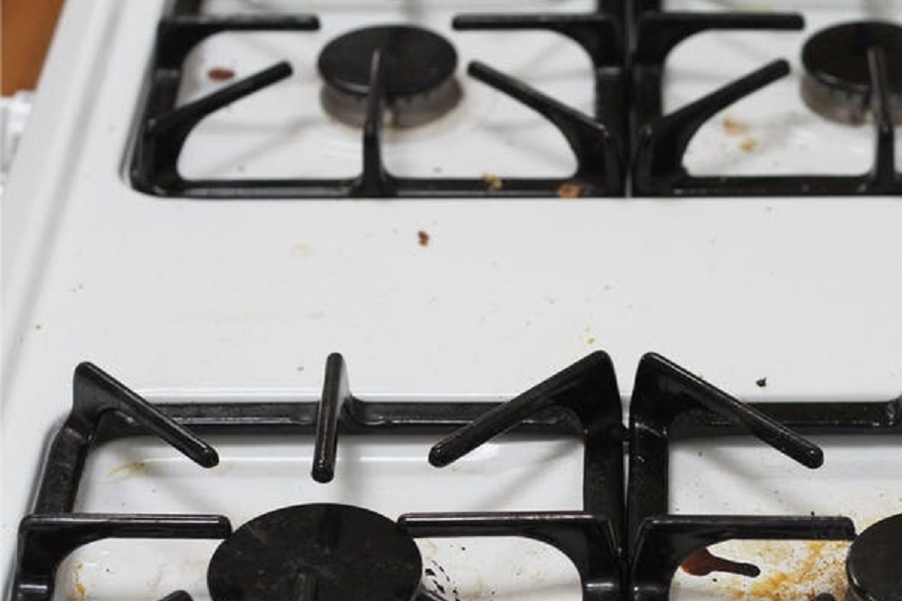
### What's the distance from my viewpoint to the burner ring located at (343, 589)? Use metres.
1.365

